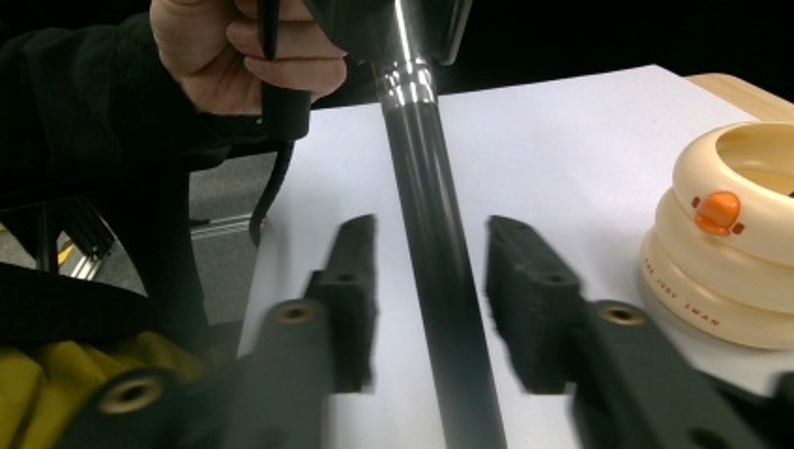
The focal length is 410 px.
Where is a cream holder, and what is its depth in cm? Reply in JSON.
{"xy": [718, 244], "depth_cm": 20.9}
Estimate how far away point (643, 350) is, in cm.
6.1
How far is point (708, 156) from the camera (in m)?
0.214
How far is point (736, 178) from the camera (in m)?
0.197
